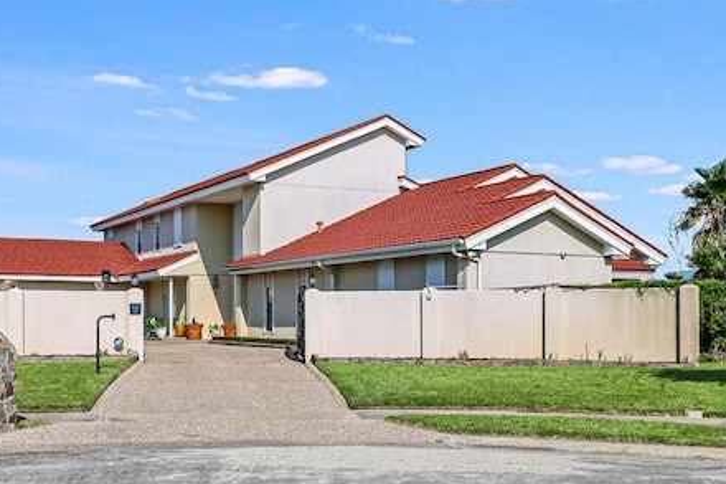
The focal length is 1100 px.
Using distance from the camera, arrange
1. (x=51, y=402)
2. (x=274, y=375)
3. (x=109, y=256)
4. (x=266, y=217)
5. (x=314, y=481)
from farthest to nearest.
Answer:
(x=109, y=256)
(x=266, y=217)
(x=274, y=375)
(x=51, y=402)
(x=314, y=481)

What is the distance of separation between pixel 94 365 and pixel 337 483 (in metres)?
16.3

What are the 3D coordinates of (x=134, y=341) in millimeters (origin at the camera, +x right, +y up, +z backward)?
(-5879, -2546, -28257)

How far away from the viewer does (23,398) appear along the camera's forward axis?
2059cm

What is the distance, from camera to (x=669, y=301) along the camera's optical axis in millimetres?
27121

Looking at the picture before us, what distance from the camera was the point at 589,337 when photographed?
27556 mm

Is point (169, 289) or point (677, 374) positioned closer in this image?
point (677, 374)

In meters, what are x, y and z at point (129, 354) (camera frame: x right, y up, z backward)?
(-6.00, -2.88, -28.22)

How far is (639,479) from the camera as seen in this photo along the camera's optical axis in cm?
1222

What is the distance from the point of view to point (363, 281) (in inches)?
1347

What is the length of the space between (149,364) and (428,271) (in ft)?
27.9

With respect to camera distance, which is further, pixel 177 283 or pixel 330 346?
pixel 177 283

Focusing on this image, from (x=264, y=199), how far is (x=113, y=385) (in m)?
17.6

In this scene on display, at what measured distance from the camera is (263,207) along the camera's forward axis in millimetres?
39716

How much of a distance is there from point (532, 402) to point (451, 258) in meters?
10.5

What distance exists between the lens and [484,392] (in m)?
21.2

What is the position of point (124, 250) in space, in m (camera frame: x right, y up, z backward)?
(-11.26, -0.39, -51.75)

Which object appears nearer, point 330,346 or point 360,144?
point 330,346

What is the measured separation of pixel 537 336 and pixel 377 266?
7245 millimetres

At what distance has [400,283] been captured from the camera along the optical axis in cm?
3248

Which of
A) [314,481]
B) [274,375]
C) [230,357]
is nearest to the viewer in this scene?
[314,481]

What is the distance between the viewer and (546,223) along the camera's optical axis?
31.3m

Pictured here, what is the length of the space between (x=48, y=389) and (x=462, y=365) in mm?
9900
